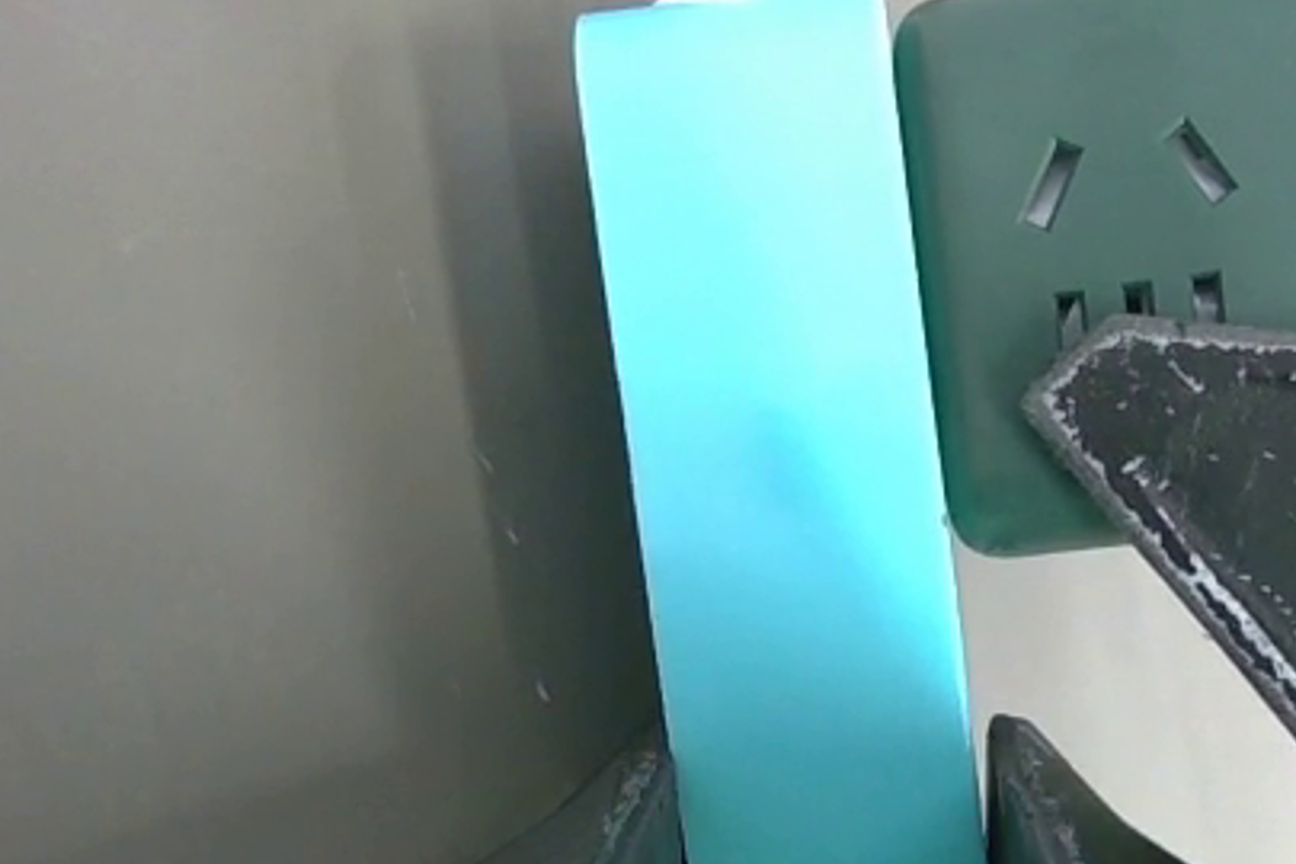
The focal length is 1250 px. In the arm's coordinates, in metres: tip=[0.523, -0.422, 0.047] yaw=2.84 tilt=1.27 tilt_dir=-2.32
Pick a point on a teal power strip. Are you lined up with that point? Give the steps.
Teal power strip: pixel (740, 120)
Going straight down, the gripper lands at: (840, 748)
Error right in the image ≈ -0.041 m
Error up in the image ≈ 0.056 m
Image right, in the arm's axes = (cos(yaw), sin(yaw)) = (cos(2.84), sin(2.84)) = (-0.955, 0.297)
Image up, in the arm's axes = (-sin(yaw), cos(yaw)) = (-0.297, -0.955)
Move = error right * image right + error up * image up = -0.041 * (-0.955, 0.297) + 0.056 * (-0.297, -0.955) = (0.023, -0.066) m
New position = tip + move = (0.523, -0.422) + (0.023, -0.066) = (0.546, -0.488) m
Distance to move = sqrt(0.023^2 + (-0.066)^2) = 0.070 m
Lined up (within 0.02 m)? 0.070 >= 0.02, so no
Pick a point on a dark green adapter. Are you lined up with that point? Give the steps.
Dark green adapter: pixel (1259, 129)
Going straight down, the gripper lands at: (840, 748)
Error right in the image ≈ -0.005 m (measured in the arm's xy plane; from this camera angle, the point appears right of the landing spot)
Error up in the image ≈ 0.058 m
Image right, in the arm's axes = (cos(yaw), sin(yaw)) = (cos(2.84), sin(2.84)) = (-0.955, 0.297)
Image up, in the arm's axes = (-sin(yaw), cos(yaw)) = (-0.297, -0.955)
Move = error right * image right + error up * image up = -0.005 * (-0.955, 0.297) + 0.058 * (-0.297, -0.955) = (-0.012, -0.057) m
New position = tip + move = (0.523, -0.422) + (-0.012, -0.057) = (0.511, -0.479) m
Distance to move = sqrt((-0.012)^2 + (-0.057)^2) = 0.058 m
Lined up (within 0.02 m)? 0.058 >= 0.02, so no
